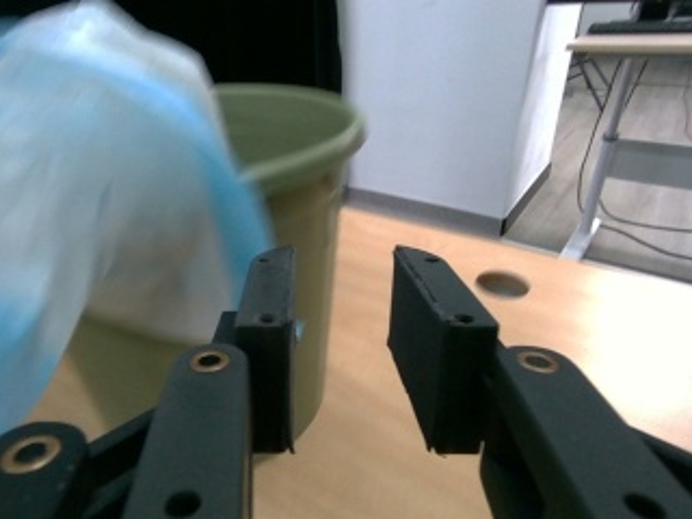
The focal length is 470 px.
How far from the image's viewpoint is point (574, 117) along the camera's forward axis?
3468 millimetres

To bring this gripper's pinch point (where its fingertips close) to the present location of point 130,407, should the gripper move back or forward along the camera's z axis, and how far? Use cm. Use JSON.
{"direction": "forward", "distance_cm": 12.7}

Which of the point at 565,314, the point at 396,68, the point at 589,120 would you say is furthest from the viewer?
the point at 589,120

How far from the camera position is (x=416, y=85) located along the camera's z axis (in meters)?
1.842

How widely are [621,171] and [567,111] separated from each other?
2.180 metres

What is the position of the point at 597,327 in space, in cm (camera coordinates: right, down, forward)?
(21.1, 5.7, 41.5)

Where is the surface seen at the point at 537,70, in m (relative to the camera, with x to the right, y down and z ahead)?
(0.667, -0.666, 1.710)

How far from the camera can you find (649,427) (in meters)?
0.323

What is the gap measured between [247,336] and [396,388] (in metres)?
0.292

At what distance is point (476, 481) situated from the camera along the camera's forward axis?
286 millimetres

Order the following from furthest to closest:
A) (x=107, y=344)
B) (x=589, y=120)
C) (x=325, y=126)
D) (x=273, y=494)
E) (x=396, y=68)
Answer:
1. (x=589, y=120)
2. (x=396, y=68)
3. (x=325, y=126)
4. (x=273, y=494)
5. (x=107, y=344)

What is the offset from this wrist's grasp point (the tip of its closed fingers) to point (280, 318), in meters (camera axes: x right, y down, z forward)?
(-0.010, 0.004, -0.034)

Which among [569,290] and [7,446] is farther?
[569,290]

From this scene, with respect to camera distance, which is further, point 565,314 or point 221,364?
point 565,314

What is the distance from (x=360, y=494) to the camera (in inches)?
10.89

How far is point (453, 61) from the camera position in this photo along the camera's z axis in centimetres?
173.8

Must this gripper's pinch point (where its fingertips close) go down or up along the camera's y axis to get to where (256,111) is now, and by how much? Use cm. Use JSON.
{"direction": "up", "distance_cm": 11.5}

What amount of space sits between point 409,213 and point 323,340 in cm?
182.2

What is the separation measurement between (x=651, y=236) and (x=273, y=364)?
2188mm

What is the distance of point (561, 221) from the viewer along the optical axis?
201.4 centimetres

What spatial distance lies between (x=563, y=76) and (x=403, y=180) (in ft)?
2.761

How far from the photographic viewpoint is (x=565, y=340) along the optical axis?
40.1 centimetres

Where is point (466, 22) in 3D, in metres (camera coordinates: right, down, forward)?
(0.412, -0.821, 1.664)

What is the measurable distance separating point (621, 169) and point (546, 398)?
6.341 ft

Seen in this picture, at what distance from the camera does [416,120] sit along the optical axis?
6.231 feet

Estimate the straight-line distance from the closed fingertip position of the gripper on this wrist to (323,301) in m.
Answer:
0.163

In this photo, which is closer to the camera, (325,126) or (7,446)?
(7,446)
